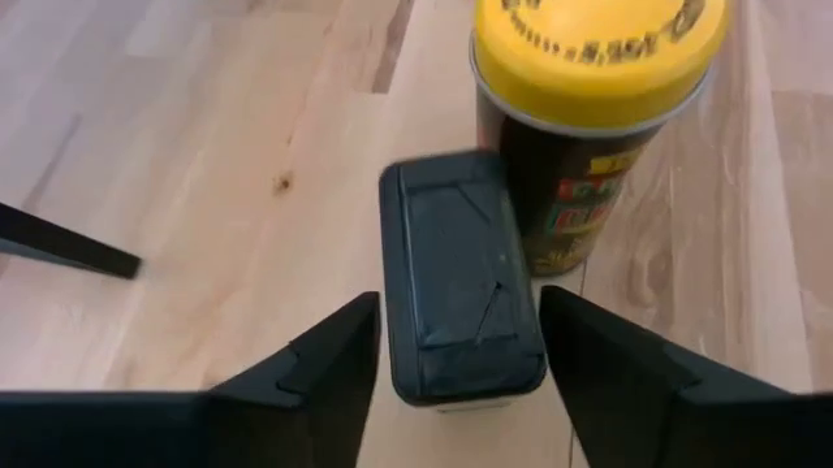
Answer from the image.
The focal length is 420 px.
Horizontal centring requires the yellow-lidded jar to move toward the left.
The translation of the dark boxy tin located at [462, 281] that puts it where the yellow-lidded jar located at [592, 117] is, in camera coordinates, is 2.4 cm to the right, 3.3 cm up and 1.2 cm back.
